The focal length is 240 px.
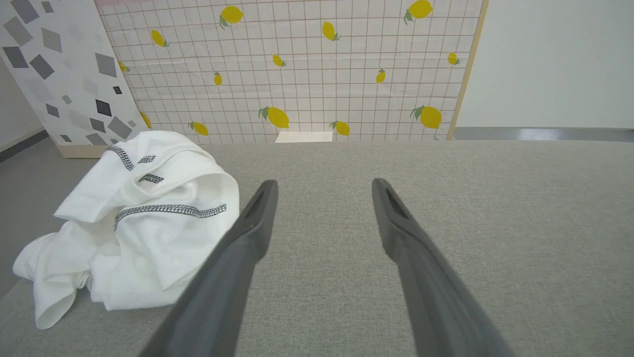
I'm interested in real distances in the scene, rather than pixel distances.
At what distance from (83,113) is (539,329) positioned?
1462 millimetres

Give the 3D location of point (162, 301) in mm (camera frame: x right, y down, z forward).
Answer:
(-119, 102, 184)

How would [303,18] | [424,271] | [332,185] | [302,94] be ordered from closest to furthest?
[424,271] < [332,185] < [303,18] < [302,94]

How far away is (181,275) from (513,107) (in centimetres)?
133.3

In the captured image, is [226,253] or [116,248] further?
[116,248]

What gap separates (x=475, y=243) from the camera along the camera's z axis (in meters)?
0.244

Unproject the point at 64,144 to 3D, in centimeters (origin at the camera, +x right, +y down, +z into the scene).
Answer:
(-118.4, -11.9, 109.6)

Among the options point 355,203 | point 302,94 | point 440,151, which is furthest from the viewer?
point 302,94

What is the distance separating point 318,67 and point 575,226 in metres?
0.768

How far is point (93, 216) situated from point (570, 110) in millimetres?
1575

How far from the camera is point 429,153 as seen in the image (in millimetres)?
395

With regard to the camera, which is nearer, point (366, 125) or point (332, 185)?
point (332, 185)

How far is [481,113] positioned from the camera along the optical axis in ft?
3.459

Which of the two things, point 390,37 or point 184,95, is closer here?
point 390,37

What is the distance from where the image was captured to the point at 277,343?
7.31 inches

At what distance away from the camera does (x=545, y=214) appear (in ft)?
0.881

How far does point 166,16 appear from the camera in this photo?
0.770 m

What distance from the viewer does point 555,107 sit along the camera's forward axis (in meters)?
1.009

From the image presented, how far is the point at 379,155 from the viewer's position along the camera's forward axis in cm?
40.0

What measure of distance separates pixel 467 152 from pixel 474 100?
807 mm

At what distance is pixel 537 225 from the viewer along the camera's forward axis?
256 mm

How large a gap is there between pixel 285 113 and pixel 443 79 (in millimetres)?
576

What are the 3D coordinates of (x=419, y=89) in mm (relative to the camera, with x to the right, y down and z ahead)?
(368, -282, 849)
